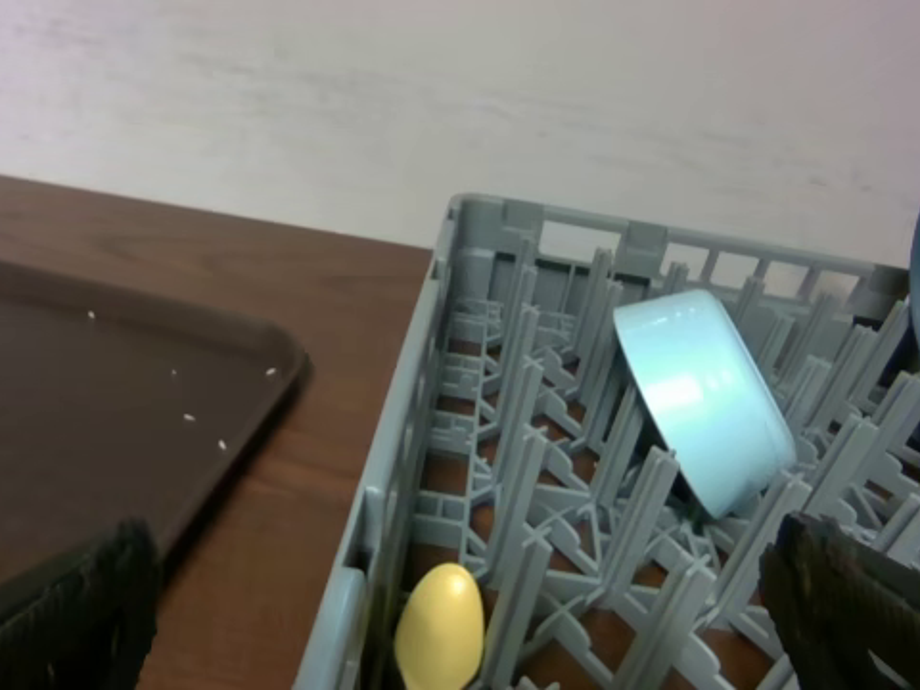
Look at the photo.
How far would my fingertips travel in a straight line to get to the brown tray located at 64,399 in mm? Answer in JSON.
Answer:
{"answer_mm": 338}
